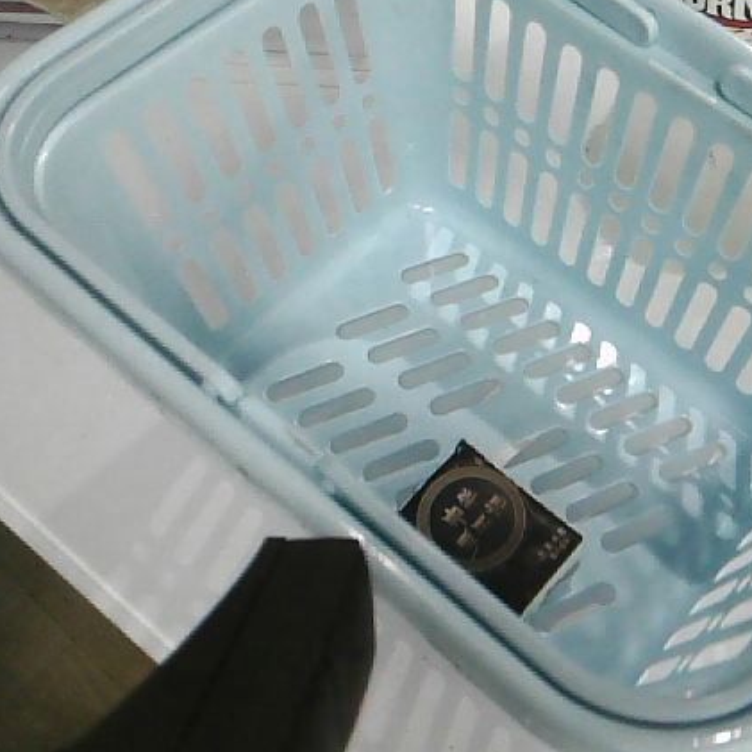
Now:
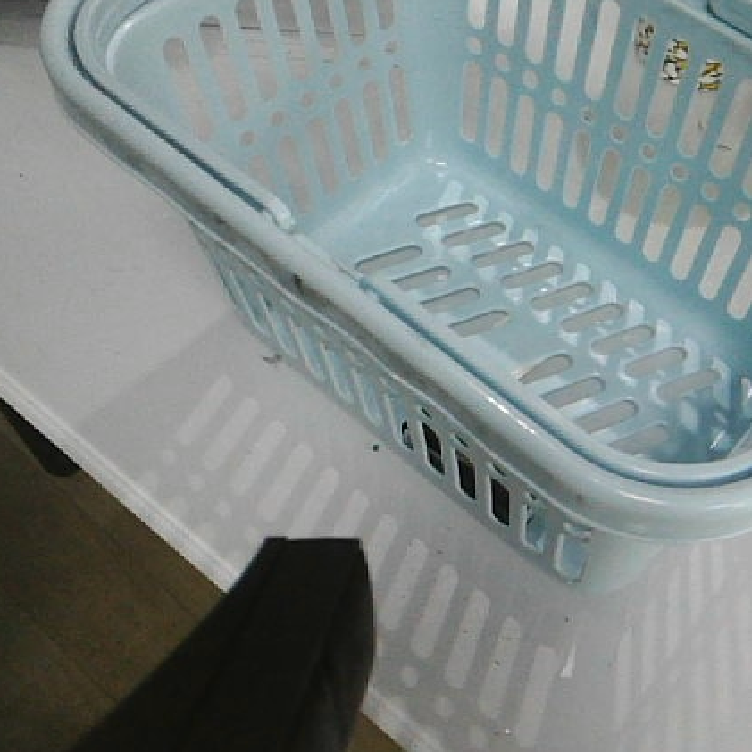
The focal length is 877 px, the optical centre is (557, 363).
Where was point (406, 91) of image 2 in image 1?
[389, 141]
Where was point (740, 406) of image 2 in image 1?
[747, 488]
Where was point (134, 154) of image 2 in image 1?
[63, 306]
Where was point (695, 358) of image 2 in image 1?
[700, 431]
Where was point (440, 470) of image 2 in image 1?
hidden
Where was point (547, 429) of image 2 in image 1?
[518, 662]
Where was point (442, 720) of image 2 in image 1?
out of view
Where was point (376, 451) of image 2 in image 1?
hidden
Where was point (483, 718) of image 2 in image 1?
out of view
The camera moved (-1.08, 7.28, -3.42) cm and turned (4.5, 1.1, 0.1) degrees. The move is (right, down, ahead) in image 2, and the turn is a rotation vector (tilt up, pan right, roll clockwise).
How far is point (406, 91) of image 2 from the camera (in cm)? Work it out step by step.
Same point in image 1: (389, 141)
Lens distortion: small
Without the rotation = (389, 141) rotated by (-4.5, -1.1, -0.1) degrees = (374, 213)
Disparity in y = 213 − 91 = 122 px
Pixels from centre = 213 − 363 = -150 px
Depth = (focal length × move down − pixels from centre × move ahead) ÷ disparity = (877 × 7.28 − (-150) × (-3.42)) ÷ 122 = (6384.56 − 513) ÷ 122 = 5871.56 ÷ 122 = 48.1 cm
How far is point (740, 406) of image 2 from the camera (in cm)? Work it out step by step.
Same point in image 1: (747, 488)
Lens distortion: small
Without the rotation = (747, 488) rotated by (-4.5, -1.1, -0.1) degrees = (732, 558)
Disparity in y = 558 − 406 = 152 px
Pixels from centre = 558 − 363 = 195 px
Depth = (focal length × move down − pixels from centre × move ahead) ÷ disparity = (877 × 7.28 − 195 × (-3.42)) ÷ 152 = (6384.56 − (-666.9)) ÷ 152 = 7051.46 ÷ 152 = 46.4 cm
